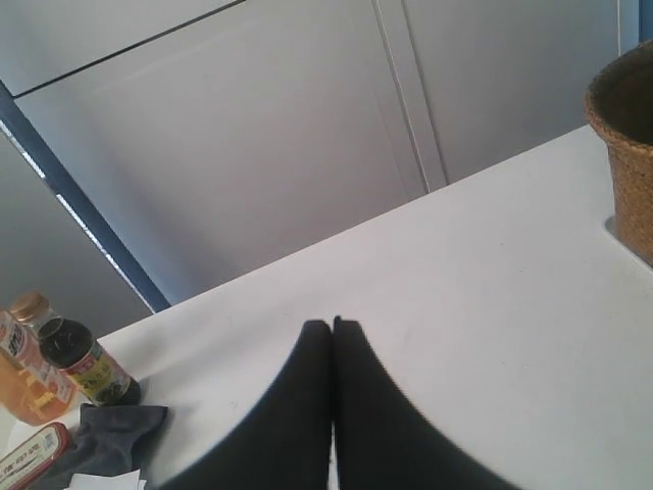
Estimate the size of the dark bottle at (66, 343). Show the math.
True size ≈ 22.1 cm
Edges: (20, 298), (127, 404)
Size in pixels = √((127 − 20)² + (404 − 298)²) = 151 px
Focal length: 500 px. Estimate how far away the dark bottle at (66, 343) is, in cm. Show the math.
Distance = focal length × true size / size in pixels = 500 × 22.1 / 151 = 73.2 cm
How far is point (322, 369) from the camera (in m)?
0.09
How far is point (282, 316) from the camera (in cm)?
84.2
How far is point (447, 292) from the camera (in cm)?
75.5
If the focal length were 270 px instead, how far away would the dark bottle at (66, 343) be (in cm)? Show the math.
Distance = focal length × true size / size in pixels = 270 × 22.1 / 151 = 39.5 cm
